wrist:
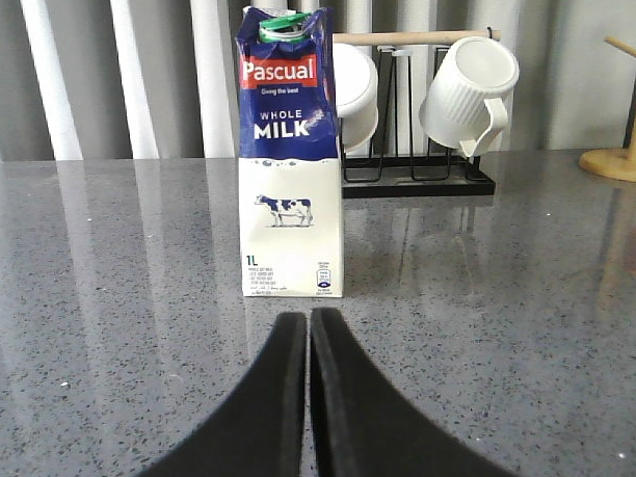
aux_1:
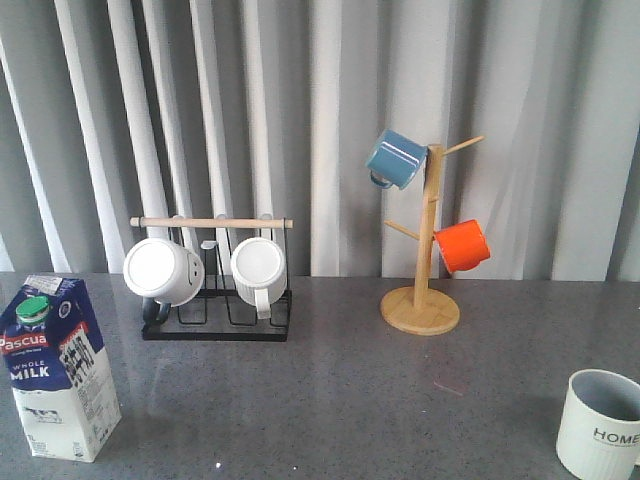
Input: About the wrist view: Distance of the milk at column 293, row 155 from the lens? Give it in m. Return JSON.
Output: {"answer_m": 0.329}
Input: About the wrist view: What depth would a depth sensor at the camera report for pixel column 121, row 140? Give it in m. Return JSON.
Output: {"answer_m": 0.784}
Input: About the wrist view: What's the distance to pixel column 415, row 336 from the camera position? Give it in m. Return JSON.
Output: {"answer_m": 0.336}
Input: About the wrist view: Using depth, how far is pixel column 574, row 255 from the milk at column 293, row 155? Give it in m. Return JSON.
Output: {"answer_m": 0.268}
